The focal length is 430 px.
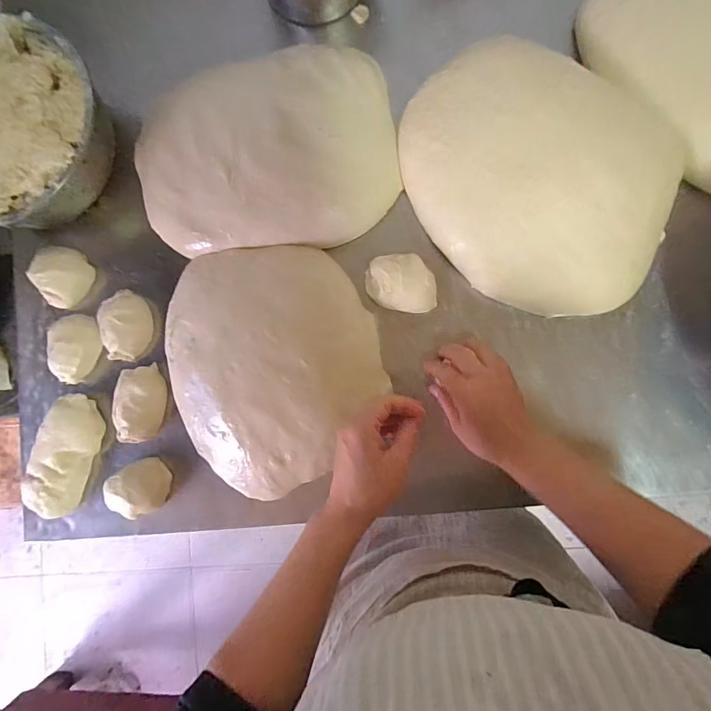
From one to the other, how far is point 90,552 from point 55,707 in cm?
48.4

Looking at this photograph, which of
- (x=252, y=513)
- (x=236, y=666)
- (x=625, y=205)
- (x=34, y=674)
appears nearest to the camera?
(x=236, y=666)

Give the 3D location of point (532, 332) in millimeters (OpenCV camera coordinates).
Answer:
(205, -27, 494)

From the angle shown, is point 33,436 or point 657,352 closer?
point 657,352

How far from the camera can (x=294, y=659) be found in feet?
1.018

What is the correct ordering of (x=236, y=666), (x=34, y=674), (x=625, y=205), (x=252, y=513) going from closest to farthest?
(x=236, y=666), (x=625, y=205), (x=252, y=513), (x=34, y=674)

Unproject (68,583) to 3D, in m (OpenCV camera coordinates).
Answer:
(-0.937, 0.746, 1.395)

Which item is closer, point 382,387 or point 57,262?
point 382,387

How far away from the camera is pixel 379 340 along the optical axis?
1.683ft

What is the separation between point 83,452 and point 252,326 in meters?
0.273

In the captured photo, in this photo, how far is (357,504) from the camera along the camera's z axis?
0.355 m

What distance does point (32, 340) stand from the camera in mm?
561

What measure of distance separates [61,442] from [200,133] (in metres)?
0.407

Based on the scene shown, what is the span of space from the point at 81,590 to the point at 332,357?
4.920 ft

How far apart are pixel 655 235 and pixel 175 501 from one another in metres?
0.629

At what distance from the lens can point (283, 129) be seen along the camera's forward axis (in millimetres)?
477

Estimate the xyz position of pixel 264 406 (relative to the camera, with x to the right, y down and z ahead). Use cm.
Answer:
(-9.8, 5.5, 45.8)

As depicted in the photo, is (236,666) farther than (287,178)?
No

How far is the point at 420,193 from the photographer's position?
0.495 metres

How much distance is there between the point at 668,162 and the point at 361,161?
326mm

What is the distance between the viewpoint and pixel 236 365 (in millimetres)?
459

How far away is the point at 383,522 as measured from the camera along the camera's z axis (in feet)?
2.159

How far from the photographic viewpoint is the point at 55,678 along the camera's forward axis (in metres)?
1.352
